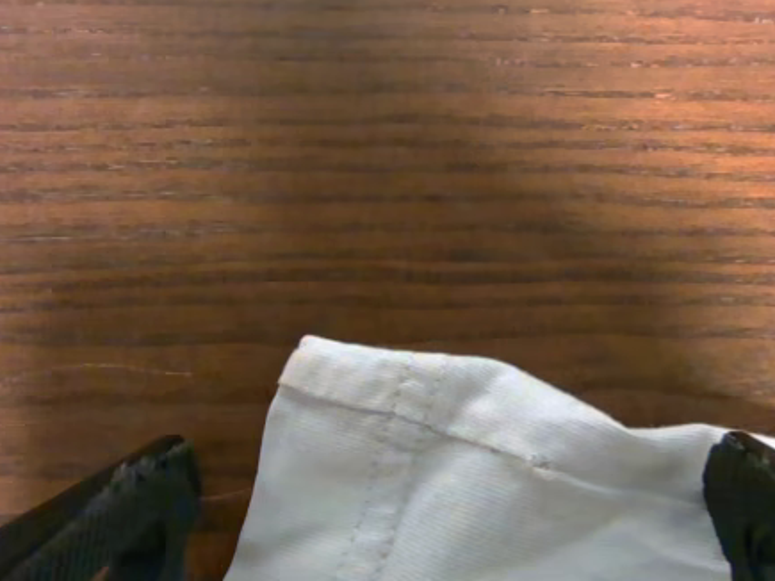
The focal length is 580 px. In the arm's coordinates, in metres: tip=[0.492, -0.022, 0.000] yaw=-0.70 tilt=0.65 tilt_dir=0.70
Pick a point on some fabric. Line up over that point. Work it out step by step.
Fabric: at (448, 474)
Where the gripper would land: (445, 460)
Gap right in the picture: about 0.001 m
Gap up in the picture: about -0.002 m
Picture right, in the arm's axes = (cos(yaw), sin(yaw)) = (cos(-0.70), sin(-0.70)) = (0.765, -0.644)
Picture up, in the arm's axes = (-sin(yaw), cos(yaw)) = (0.644, 0.765)
Move = gap right * picture right + gap up * picture up = 0.001 * (0.765, -0.644) + (-0.002) * (0.644, 0.765) = (-0.001, -0.002) m
New position = tip + move = (0.492, -0.022) + (-0.001, -0.002) = (0.491, -0.024) m
Length of the move = sqrt((-0.001)^2 + (-0.002)^2) = 0.002 m
Lined up before moving (within 0.02 m)? 0.002 < 0.02, so yes
